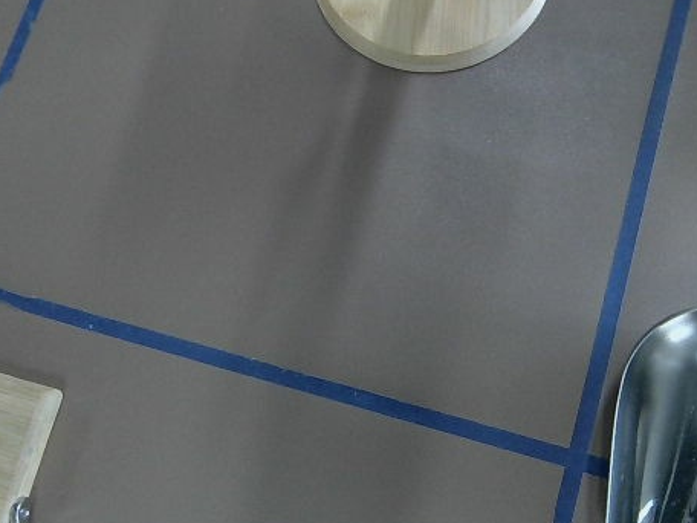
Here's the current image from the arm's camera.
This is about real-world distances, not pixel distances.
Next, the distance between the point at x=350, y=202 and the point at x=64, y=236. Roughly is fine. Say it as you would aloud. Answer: seventeen centimetres
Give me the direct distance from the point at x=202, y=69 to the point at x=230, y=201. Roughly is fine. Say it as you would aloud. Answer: nine centimetres
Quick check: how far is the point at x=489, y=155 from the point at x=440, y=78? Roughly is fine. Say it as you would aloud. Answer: six centimetres
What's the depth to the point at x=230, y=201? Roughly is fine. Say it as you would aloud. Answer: forty-three centimetres
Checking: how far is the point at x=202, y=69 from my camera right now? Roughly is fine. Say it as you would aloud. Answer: forty-five centimetres
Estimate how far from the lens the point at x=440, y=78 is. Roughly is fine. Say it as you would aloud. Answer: forty-four centimetres
